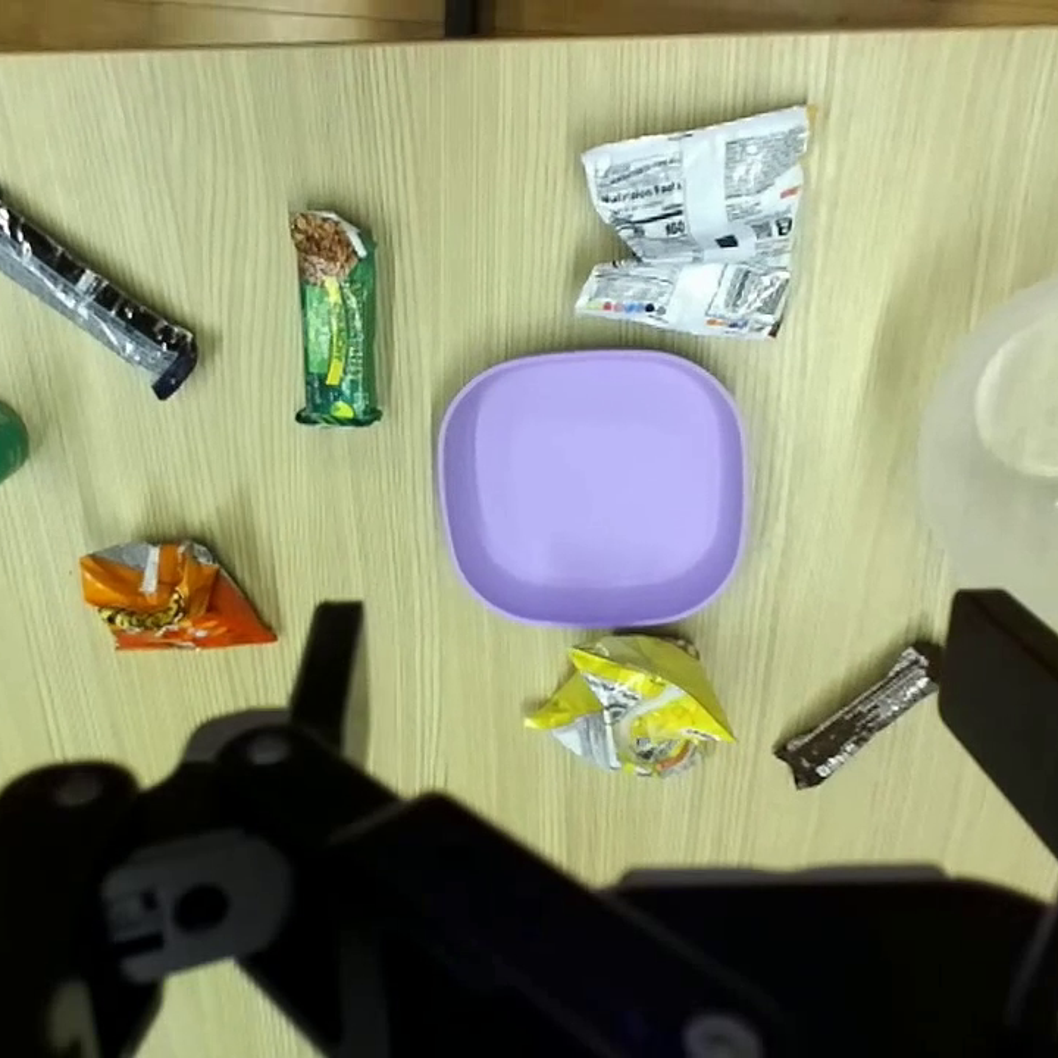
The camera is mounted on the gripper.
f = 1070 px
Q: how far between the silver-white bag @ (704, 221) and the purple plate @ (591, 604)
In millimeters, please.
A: 255 mm
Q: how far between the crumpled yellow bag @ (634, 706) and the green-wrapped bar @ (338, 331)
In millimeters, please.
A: 288 mm
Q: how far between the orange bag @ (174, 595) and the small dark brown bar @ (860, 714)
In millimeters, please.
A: 457 mm
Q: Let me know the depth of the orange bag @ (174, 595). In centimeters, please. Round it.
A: 70 cm
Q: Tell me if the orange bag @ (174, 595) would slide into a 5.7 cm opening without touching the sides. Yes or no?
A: no
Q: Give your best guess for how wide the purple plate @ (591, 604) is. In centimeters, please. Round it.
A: 19 cm
